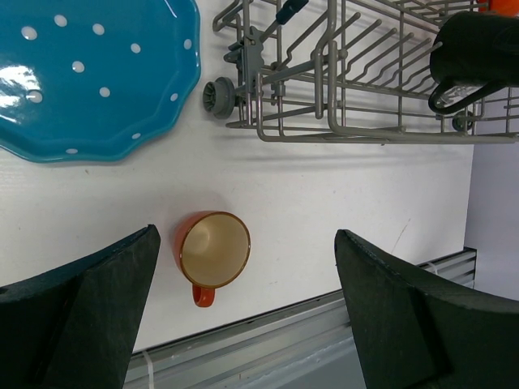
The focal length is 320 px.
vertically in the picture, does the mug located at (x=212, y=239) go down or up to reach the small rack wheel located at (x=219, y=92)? Up.
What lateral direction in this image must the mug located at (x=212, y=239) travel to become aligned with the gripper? Right.
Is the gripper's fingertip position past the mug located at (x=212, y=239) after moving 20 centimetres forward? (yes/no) Yes.
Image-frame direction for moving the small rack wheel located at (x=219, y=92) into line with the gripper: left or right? Right.
